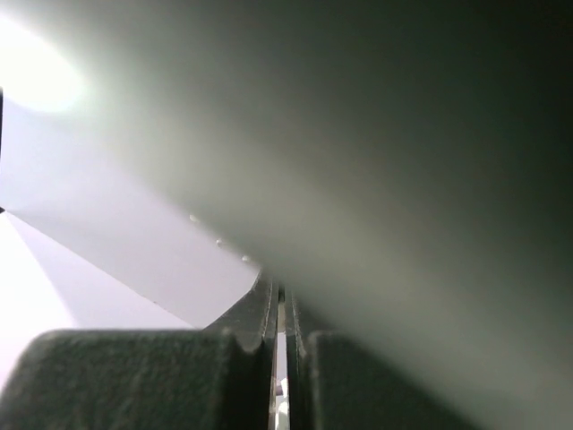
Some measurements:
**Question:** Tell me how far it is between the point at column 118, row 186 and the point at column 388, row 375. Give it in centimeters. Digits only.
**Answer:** 78.4

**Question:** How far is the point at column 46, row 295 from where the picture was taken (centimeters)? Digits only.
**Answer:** 78.2

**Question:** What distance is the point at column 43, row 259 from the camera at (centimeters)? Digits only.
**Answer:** 82.2

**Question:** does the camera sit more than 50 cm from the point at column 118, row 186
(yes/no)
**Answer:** Yes

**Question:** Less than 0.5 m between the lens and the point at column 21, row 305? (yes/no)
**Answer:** No

